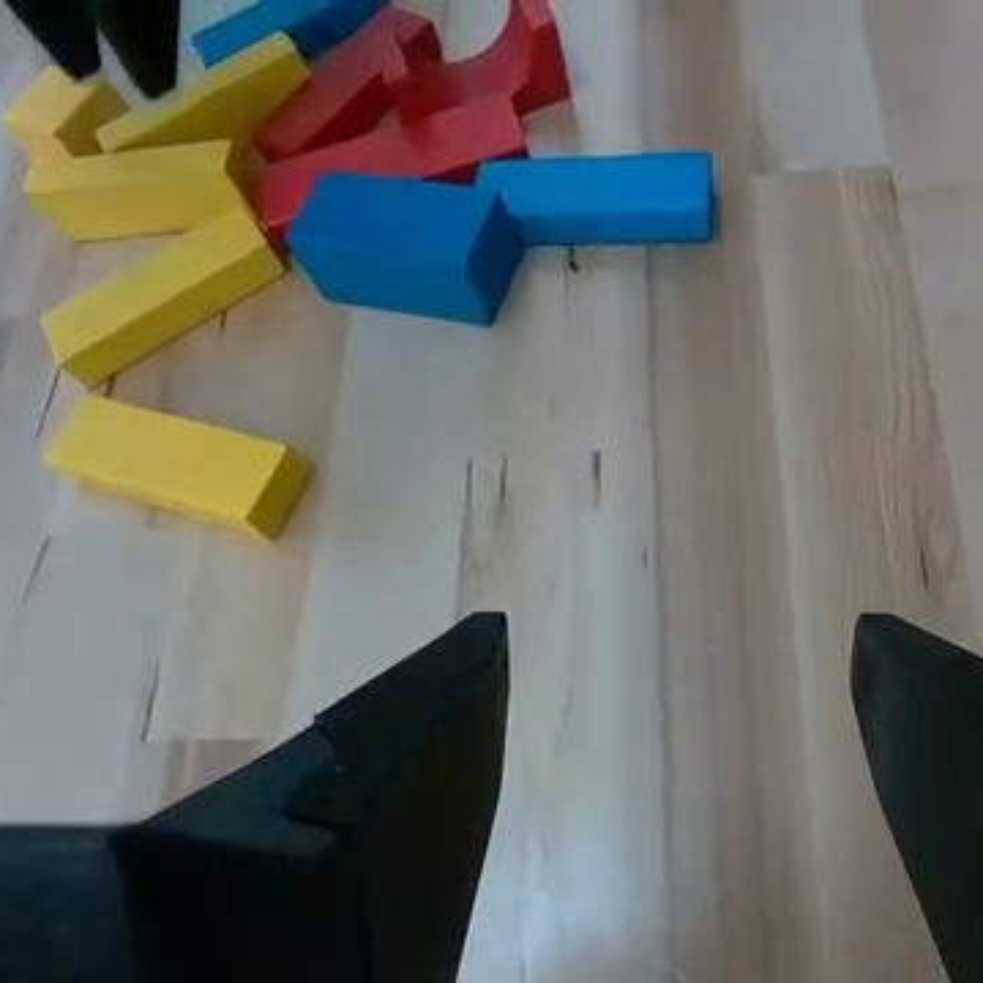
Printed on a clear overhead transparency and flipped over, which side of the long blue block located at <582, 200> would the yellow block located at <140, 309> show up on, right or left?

Right

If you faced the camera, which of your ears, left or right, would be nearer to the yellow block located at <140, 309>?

Right

